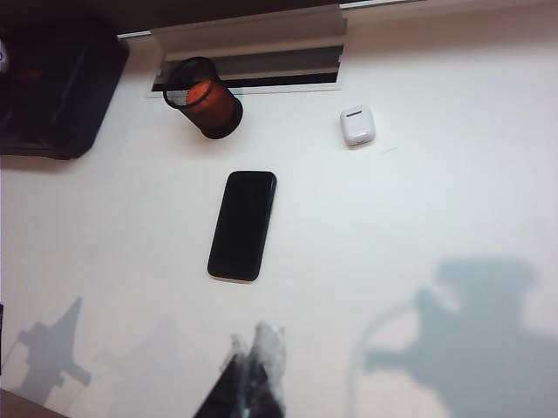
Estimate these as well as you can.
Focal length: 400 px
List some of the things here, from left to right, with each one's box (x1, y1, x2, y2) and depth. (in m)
1. black box: [0, 20, 128, 159]; 0.731 m
2. black mesh cup: [163, 57, 243, 139]; 0.613 m
3. orange object: [186, 80, 234, 129]; 0.617 m
4. black smartphone: [208, 171, 276, 281]; 0.563 m

